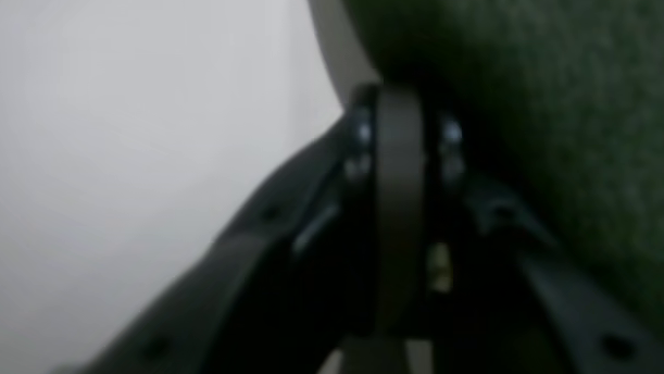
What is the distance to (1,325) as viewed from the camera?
0.385ft

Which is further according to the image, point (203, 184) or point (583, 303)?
point (203, 184)

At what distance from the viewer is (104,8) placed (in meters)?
0.119

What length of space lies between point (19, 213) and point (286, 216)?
60 millimetres

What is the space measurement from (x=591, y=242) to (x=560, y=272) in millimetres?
25

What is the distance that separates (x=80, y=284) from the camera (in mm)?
117

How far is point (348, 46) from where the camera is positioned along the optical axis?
121 millimetres

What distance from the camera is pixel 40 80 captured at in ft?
0.390

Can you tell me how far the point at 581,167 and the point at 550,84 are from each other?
0.049 ft

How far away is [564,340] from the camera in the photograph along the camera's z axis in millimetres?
63

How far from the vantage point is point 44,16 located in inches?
4.70

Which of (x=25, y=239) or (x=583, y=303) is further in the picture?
(x=25, y=239)

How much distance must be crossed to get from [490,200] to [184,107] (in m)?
0.063

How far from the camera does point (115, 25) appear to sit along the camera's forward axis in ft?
0.392

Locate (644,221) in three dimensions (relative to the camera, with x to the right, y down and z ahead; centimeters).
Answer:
(5.2, 0.6, 9.2)

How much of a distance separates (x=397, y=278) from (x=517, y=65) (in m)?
0.041

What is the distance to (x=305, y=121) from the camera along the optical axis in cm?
11.9

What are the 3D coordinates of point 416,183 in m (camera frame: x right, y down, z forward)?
(0.014, -0.001, 0.097)

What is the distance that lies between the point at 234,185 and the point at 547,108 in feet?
0.199

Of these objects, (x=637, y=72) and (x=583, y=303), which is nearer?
(x=583, y=303)

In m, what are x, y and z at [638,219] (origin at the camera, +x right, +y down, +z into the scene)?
(0.050, 0.005, 0.093)
